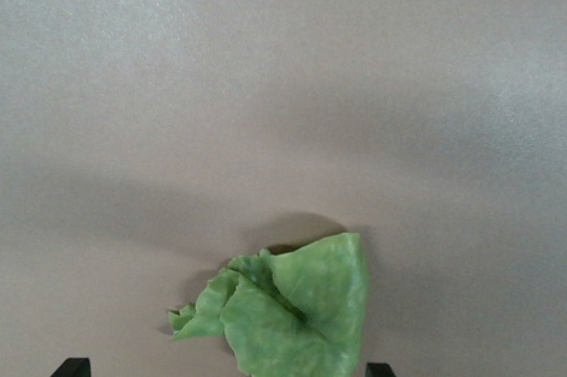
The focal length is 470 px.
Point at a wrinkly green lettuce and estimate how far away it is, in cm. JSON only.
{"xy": [287, 311], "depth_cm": 24.9}
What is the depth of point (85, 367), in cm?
14.9
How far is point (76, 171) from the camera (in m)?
0.249
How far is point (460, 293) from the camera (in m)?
0.257
